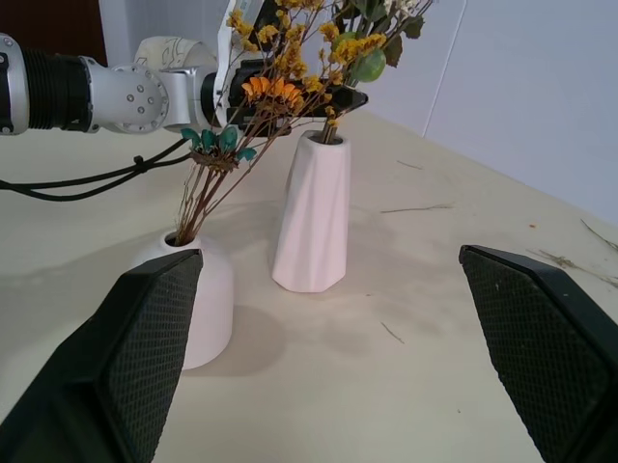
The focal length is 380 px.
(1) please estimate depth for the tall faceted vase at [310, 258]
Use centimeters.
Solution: 34.5
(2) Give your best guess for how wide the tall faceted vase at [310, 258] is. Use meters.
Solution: 0.058
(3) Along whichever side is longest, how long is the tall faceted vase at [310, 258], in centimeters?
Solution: 14.9
